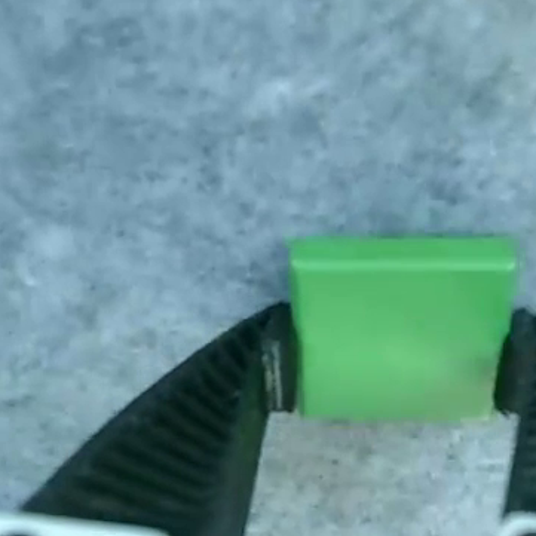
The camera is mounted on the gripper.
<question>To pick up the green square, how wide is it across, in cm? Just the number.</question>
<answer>3.4</answer>
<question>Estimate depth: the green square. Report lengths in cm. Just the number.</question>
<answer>10.4</answer>
